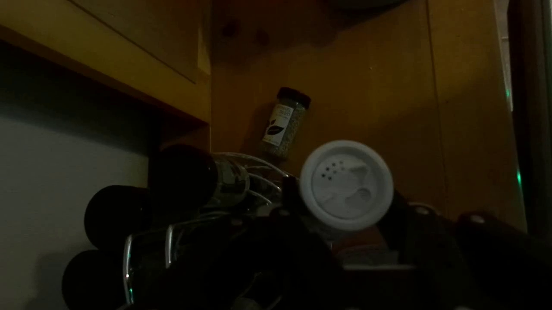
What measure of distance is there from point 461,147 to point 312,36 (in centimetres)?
24.6

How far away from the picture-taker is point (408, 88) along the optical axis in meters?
0.41

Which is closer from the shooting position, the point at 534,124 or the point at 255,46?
the point at 255,46

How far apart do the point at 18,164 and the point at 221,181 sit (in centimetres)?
22.7

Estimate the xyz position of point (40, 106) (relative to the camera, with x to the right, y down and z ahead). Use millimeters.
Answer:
(-244, -51, 324)

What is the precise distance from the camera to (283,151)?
0.41 metres

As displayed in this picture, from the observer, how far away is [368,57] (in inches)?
16.85

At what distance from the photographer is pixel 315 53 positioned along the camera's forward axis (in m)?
0.44

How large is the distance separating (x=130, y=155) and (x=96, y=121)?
7.4 centimetres

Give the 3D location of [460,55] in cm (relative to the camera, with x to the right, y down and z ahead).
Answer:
(23.2, -12.9, 40.3)

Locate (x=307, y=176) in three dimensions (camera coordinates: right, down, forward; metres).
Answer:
(0.014, 0.009, 0.148)

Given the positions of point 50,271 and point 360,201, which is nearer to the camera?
point 360,201

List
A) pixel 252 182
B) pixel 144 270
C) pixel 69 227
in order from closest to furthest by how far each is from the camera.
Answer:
1. pixel 144 270
2. pixel 252 182
3. pixel 69 227

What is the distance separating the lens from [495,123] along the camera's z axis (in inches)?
15.13

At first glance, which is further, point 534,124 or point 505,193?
point 534,124

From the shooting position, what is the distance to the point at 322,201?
0.471 ft

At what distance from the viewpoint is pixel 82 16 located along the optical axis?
0.26 metres

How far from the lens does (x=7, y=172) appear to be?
0.29 m

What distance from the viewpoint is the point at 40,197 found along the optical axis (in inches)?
12.60

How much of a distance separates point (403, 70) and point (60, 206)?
43.9 centimetres

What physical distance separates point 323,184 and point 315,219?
17mm

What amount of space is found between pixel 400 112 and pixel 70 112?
0.40 meters

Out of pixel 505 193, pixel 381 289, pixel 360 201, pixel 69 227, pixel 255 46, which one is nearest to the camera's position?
pixel 381 289
